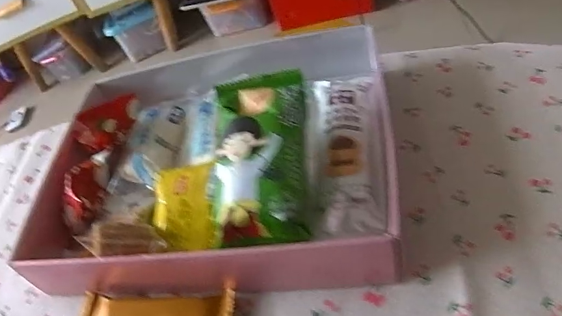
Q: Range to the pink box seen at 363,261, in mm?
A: approx. 237 mm
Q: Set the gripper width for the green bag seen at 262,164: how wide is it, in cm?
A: approx. 5 cm
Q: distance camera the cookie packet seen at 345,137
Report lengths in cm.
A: approx. 29 cm
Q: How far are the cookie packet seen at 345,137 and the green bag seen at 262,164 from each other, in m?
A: approx. 0.07 m
